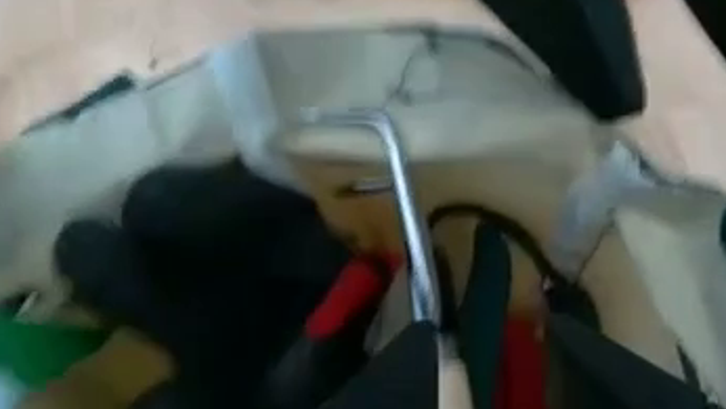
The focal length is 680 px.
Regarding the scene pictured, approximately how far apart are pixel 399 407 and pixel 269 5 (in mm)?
310

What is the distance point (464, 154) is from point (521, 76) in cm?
2.0

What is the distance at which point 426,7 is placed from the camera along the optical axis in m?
0.347

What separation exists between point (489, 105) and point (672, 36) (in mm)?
234

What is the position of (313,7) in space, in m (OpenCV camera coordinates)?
(-0.024, -0.100, 0.351)

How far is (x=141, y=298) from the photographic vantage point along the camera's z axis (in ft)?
0.484

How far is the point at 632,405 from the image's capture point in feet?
0.231

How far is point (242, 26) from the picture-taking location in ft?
1.136

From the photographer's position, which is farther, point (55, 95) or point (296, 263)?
point (55, 95)

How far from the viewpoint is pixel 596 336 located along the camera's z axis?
9.4cm

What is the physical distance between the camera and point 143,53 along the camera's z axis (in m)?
0.340

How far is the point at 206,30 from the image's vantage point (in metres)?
0.347

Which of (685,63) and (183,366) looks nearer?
(183,366)

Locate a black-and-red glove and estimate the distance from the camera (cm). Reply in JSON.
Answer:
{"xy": [198, 277], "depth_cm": 15.0}

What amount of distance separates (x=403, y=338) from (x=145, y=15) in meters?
0.305

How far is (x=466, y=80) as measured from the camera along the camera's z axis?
5.67 inches

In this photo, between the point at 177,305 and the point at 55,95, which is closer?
the point at 177,305

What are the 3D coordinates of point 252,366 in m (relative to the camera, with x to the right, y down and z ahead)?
(-0.023, 0.034, 0.142)
